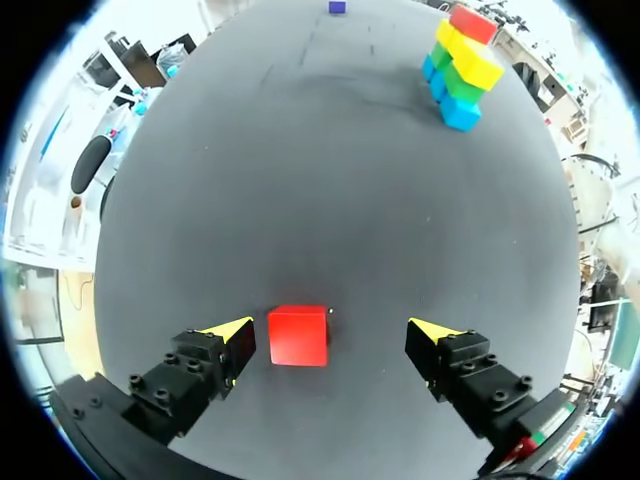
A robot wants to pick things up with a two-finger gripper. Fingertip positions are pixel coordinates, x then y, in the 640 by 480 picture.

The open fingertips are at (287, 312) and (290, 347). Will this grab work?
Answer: No

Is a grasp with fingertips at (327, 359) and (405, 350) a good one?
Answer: No

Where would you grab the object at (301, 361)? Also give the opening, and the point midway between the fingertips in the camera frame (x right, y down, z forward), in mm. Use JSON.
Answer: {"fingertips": [[261, 327], [344, 330]], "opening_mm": 52, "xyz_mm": [-17, 53, 122]}

